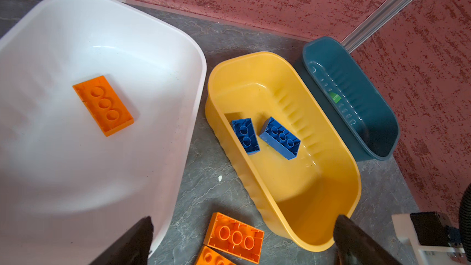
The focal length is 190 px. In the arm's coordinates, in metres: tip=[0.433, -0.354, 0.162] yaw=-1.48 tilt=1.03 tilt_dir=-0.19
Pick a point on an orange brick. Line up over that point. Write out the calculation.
Orange brick: pixel (106, 107)
Spot straight below the gripper: (187, 230)
Gap right in the image ≈ -0.109 m
Gap up in the image ≈ 0.115 m
Image right, in the arm's axes = (cos(yaw), sin(yaw)) = (cos(-1.48), sin(-1.48)) = (0.091, -0.996)
Image up, in the arm's axes = (-sin(yaw), cos(yaw)) = (0.996, 0.091)
Move = gap right × image right + gap up × image up = -0.109 × (0.091, -0.996) + 0.115 × (0.996, 0.091) = (0.105, 0.119) m
Target = tip + move = (0.433, -0.354) + (0.105, 0.119) = (0.538, -0.235) m
Distance to move = √(0.105² + 0.119²) = 0.159 m
Lined up to begin with (within 0.02 m)? 0.159 ≥ 0.02, so no
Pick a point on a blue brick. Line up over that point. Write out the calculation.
Blue brick: pixel (275, 134)
Spot straight below the gripper: (187, 230)
Gap right in the image ≈ 0.112 m
Gap up in the image ≈ 0.120 m
Image right, in the arm's axes = (cos(yaw), sin(yaw)) = (cos(-1.48), sin(-1.48)) = (0.091, -0.996)
Image up, in the arm's axes = (-sin(yaw), cos(yaw)) = (0.996, 0.091)
Move = gap right × image right + gap up × image up = 0.112 × (0.091, -0.996) + 0.120 × (0.996, 0.091) = (0.130, -0.101) m
Target = tip + move = (0.433, -0.354) + (0.130, -0.101) = (0.563, -0.455) m
Distance to move = √(0.130² + (-0.101)²) = 0.165 m
Lined up to begin with (within 0.02 m)? 0.165 ≥ 0.02, so no
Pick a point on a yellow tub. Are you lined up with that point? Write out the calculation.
Yellow tub: pixel (304, 190)
Spot straight below the gripper: (187, 230)
Gap right in the image ≈ 0.176 m
Gap up in the image ≈ 0.050 m
Image right, in the arm's axes = (cos(yaw), sin(yaw)) = (cos(-1.48), sin(-1.48)) = (0.091, -0.996)
Image up, in the arm's axes = (-sin(yaw), cos(yaw)) = (0.996, 0.091)
Move = gap right × image right + gap up × image up = 0.176 × (0.091, -0.996) + 0.050 × (0.996, 0.091) = (0.066, -0.171) m
Target = tip + move = (0.433, -0.354) + (0.066, -0.171) = (0.499, -0.525) m
Distance to move = √(0.066² + (-0.171)²) = 0.183 m
Lined up (within 0.02 m)? 0.183 ≥ 0.02, so no
